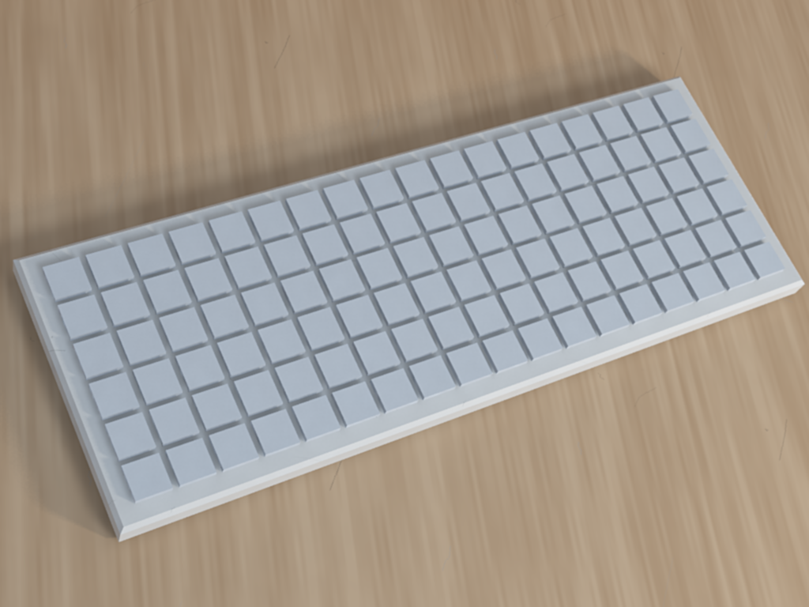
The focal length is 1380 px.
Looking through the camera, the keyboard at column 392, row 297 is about 0.622 meters away.
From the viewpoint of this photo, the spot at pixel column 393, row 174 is 0.655 meters away.
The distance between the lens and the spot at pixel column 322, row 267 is 0.623 meters.
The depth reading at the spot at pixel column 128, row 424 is 0.565 meters.
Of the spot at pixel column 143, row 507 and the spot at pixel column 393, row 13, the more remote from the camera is the spot at pixel column 393, row 13.
